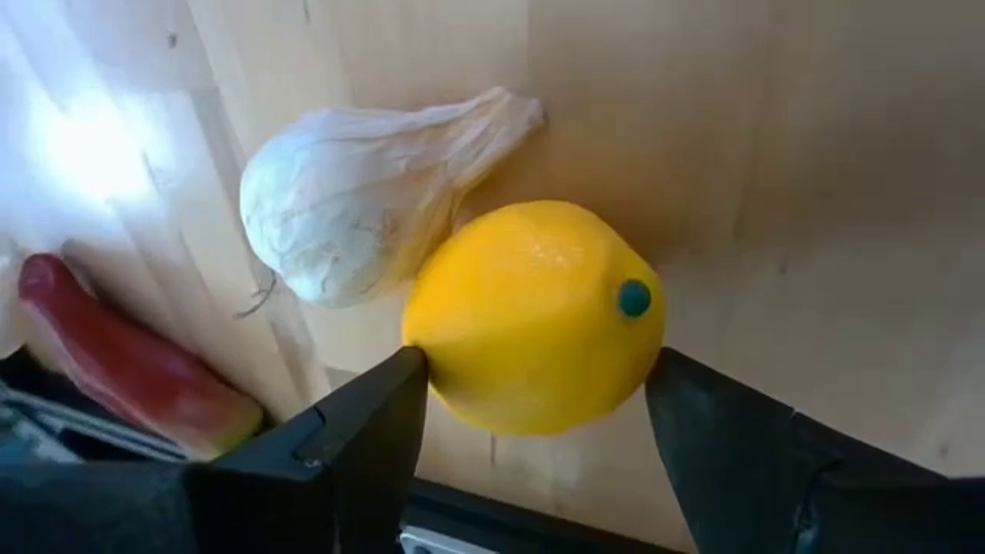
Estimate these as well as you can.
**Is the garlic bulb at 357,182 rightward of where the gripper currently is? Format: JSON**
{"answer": false}

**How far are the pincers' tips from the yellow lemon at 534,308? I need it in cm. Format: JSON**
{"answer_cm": 2.4}

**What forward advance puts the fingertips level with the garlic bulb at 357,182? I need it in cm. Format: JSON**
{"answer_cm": 0.7}

